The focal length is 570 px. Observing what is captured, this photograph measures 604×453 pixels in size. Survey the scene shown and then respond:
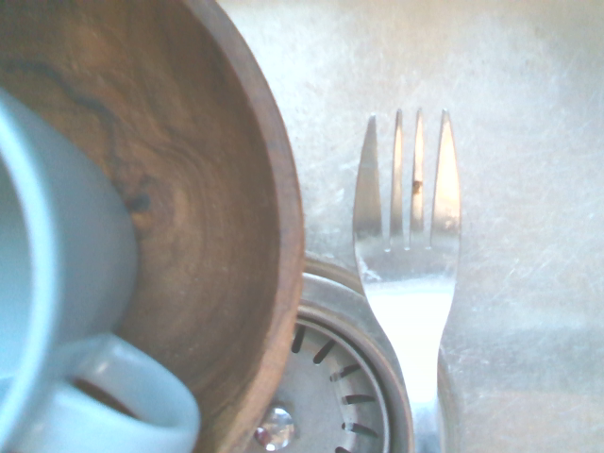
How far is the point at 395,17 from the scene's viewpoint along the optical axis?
0.681 feet

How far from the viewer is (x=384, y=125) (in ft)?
0.680
